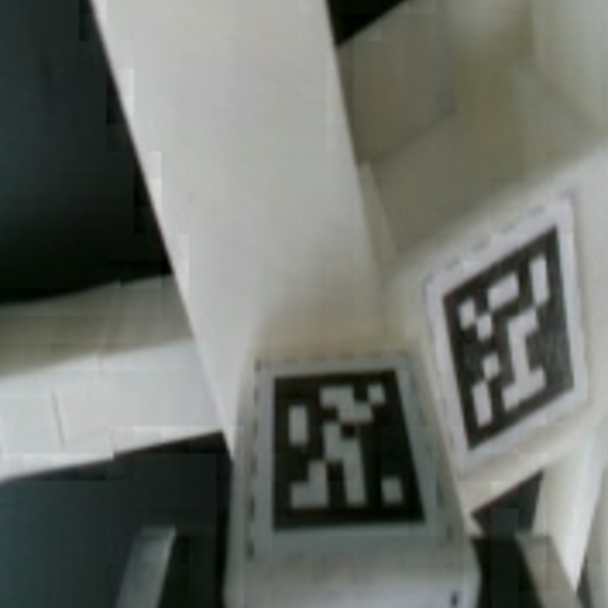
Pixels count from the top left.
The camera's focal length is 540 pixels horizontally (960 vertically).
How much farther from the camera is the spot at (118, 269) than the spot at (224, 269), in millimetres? Roughly 106 mm
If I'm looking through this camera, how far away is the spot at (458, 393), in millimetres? Roughly 98 mm
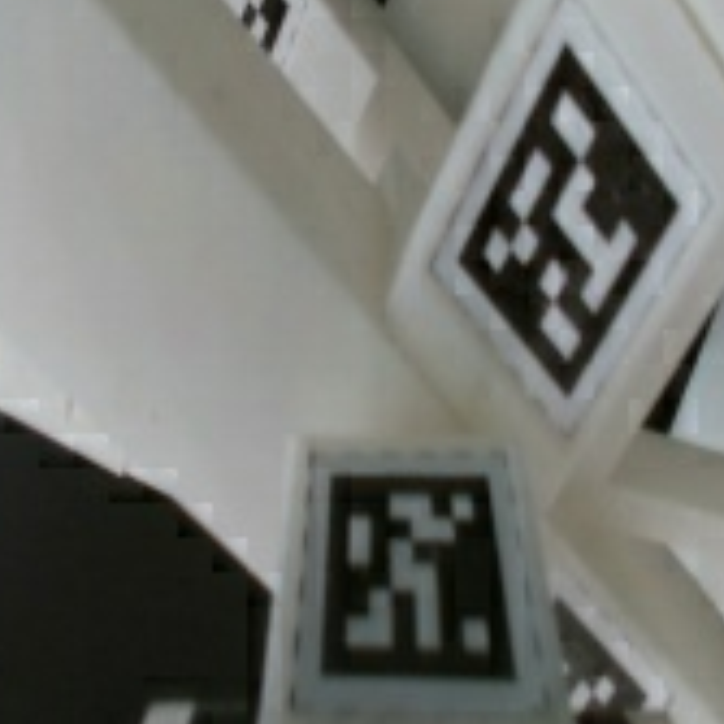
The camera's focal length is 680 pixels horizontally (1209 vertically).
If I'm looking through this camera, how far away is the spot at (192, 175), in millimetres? Roughly 82 mm
